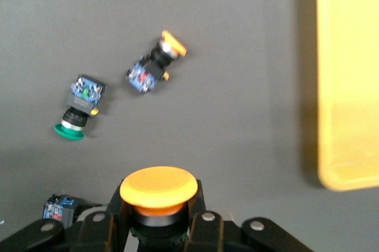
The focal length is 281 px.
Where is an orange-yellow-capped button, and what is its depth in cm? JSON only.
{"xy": [158, 187], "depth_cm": 13.5}
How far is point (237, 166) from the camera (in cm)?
39.4
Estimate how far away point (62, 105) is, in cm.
36.2
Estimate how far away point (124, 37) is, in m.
0.352
